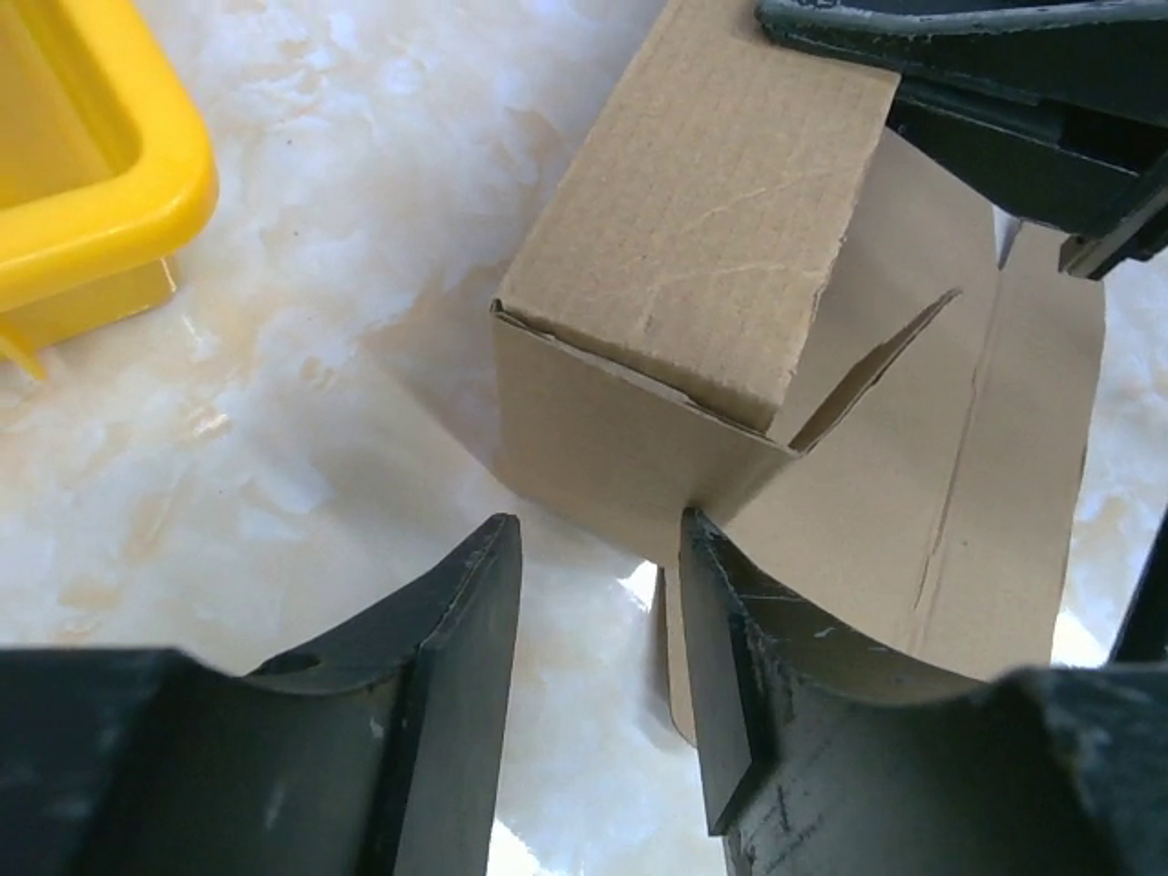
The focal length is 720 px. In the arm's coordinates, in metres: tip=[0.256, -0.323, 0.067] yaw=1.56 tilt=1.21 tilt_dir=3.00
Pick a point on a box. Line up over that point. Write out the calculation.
Box: pixel (878, 418)
Where the gripper would land: (537, 565)
Error right in the picture ≈ 0.121 m
Error up in the picture ≈ 0.056 m
Picture right, in the arm's axes = (cos(yaw), sin(yaw)) = (cos(1.56), sin(1.56)) = (0.011, 1.000)
Picture up, in the arm's axes = (-sin(yaw), cos(yaw)) = (-1.000, 0.011)
Move = error right × picture right + error up × picture up = 0.121 × (0.011, 1.000) + 0.056 × (-1.000, 0.011) = (-0.055, 0.122) m
Goal = tip + move = (0.256, -0.323) + (-0.055, 0.122) = (0.201, -0.201) m
Length of the move = √((-0.055)² + 0.122²) = 0.134 m
Lined up before moving (within 0.02 m)? 0.134 ≥ 0.02, so no
